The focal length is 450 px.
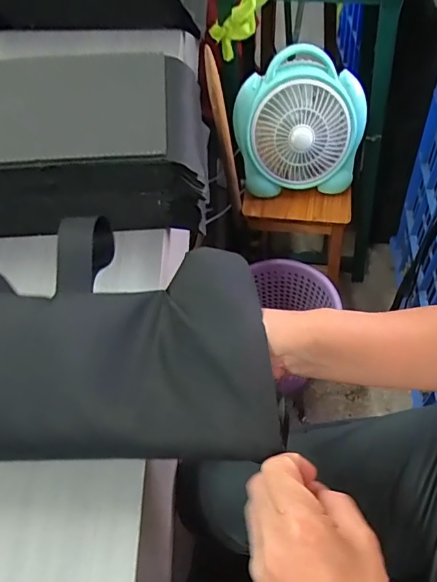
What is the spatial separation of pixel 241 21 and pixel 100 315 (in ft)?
2.402

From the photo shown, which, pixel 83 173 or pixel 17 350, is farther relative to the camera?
pixel 83 173

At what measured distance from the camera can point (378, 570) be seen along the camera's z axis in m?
0.218

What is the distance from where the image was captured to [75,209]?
49.9cm

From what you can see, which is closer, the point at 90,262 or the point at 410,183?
the point at 90,262

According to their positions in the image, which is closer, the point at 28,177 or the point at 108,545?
the point at 108,545

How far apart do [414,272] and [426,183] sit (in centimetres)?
19.4

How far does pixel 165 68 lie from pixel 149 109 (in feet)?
0.145

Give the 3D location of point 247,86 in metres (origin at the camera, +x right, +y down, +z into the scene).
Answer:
(0.061, -0.333, 0.862)

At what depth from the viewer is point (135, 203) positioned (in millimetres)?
494

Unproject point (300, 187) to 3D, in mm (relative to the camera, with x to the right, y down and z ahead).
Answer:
(174, -196, 950)

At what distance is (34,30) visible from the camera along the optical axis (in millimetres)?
774

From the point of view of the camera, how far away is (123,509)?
33.7 centimetres

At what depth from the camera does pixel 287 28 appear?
3.739ft

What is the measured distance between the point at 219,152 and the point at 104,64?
393mm

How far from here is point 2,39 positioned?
790 mm

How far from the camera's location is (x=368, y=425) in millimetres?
456

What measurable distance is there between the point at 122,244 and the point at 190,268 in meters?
0.210

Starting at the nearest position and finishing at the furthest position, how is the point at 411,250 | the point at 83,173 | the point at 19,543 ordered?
the point at 19,543
the point at 83,173
the point at 411,250

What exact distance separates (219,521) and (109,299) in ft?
0.870

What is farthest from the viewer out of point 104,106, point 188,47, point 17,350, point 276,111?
point 276,111

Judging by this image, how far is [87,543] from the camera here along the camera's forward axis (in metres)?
0.329

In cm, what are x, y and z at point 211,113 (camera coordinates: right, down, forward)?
(-0.1, -27.2, 81.5)
